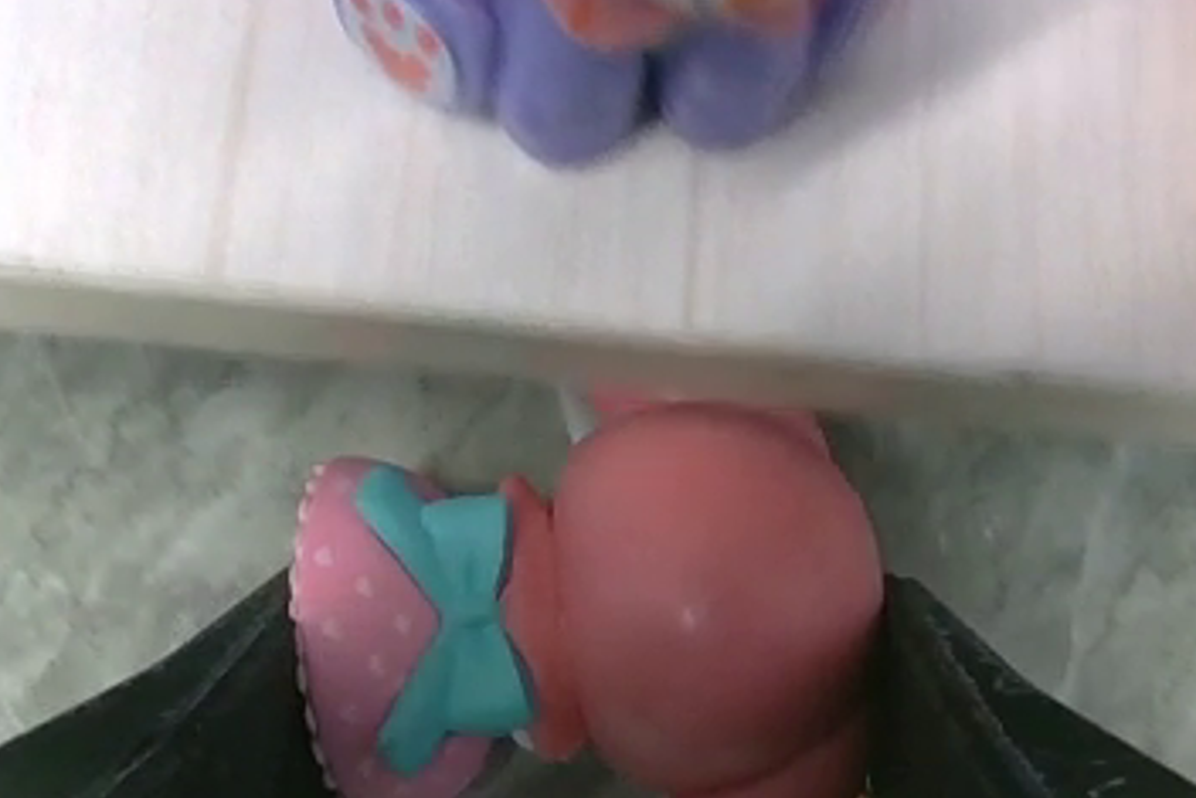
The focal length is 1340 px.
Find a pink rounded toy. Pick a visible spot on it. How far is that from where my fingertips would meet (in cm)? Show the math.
Where the fingertips would meet: at (618, 605), depth ≈ 14.9 cm
Pink rounded toy: at (664, 616), depth ≈ 12.3 cm
Forward = object depth - fingertip depth = 12.3 - 14.9 = -2.6 cm
Right of the fingertips ≈ 0.5 cm
Down from the fingertips ≈ -0.2 cm
Total distance = √(forward² + right² + down²) = √((-2.6)² + 0.5² + (-0.2)²) = 2.7 cm
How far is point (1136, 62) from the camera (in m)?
0.111
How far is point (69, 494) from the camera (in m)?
0.155
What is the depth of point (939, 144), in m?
0.107
